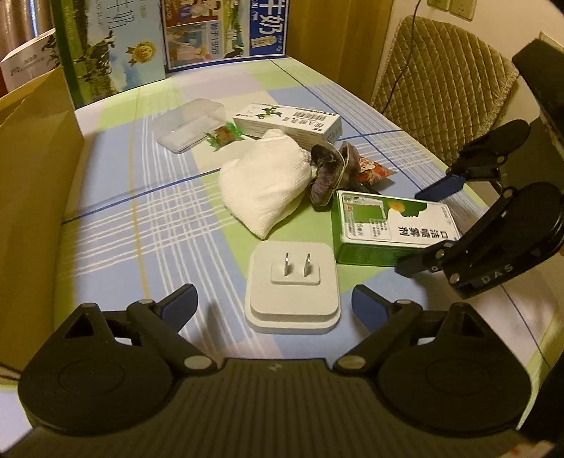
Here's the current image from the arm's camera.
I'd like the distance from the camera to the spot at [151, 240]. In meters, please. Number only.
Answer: 0.209
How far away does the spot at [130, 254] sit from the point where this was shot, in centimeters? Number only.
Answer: 19.9
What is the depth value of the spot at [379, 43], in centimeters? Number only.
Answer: 75.1
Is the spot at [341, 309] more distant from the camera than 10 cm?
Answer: yep
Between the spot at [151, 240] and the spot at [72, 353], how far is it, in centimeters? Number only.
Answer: 16.9
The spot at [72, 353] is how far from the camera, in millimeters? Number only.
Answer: 49
